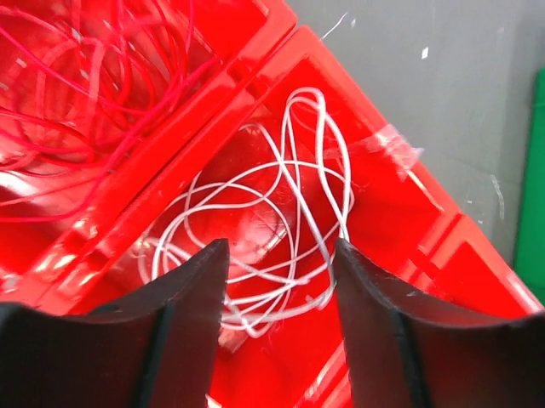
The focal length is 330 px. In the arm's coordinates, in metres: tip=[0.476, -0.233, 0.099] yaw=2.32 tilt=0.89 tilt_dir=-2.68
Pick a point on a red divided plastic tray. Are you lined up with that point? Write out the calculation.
Red divided plastic tray: pixel (237, 31)
Spot straight below the gripper: (244, 231)
Error right in the picture ≈ -0.015 m
Error up in the picture ≈ 0.100 m
Picture right, in the arm's axes = (cos(yaw), sin(yaw)) = (cos(2.32), sin(2.32)) = (-0.681, 0.732)
Picture up, in the arm's axes = (-sin(yaw), cos(yaw)) = (-0.732, -0.681)
Move = error right × picture right + error up × picture up = -0.015 × (-0.681, 0.732) + 0.100 × (-0.732, -0.681) = (-0.063, -0.079) m
Goal = tip + move = (0.476, -0.233) + (-0.063, -0.079) = (0.413, -0.312) m
Length of the move = √((-0.063)² + (-0.079)²) = 0.101 m
Lined up (within 0.02 m)? 0.101 ≥ 0.02, so no
